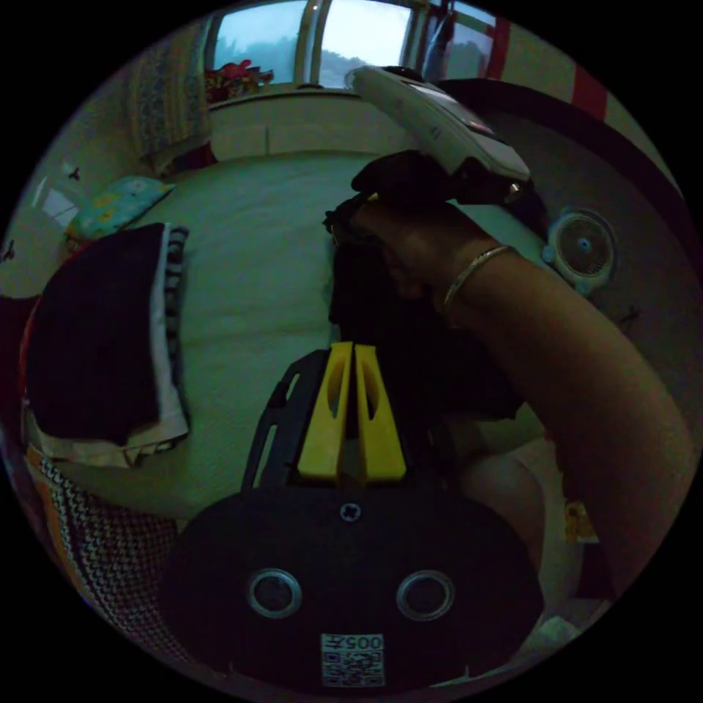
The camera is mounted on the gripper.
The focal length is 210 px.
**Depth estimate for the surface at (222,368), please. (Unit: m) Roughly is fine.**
Maybe 0.30 metres.

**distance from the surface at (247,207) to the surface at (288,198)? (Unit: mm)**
The distance is about 143 millimetres.

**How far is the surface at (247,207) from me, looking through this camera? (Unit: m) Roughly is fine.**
0.52 metres.

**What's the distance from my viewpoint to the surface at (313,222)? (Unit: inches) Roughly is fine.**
19 inches or so.

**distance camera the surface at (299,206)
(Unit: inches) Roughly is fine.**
It's about 21 inches away.

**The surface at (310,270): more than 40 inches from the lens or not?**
no

